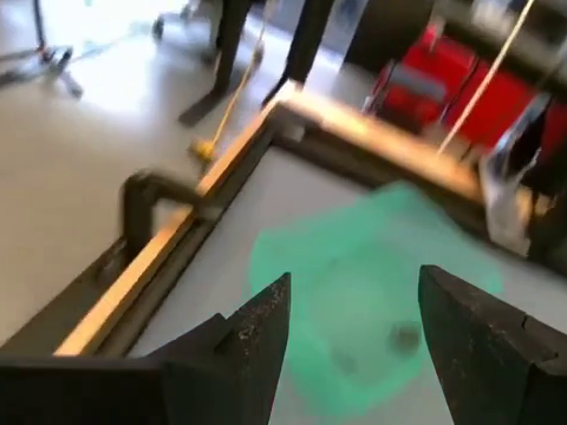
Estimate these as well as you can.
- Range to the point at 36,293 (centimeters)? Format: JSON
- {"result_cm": 110.4}
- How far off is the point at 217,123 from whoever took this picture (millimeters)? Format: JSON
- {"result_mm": 2004}
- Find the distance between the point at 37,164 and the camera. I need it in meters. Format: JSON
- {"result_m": 1.450}
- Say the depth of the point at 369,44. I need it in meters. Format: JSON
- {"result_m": 2.701}
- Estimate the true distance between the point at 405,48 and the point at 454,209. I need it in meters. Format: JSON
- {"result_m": 2.462}
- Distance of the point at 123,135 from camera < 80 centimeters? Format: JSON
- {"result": false}
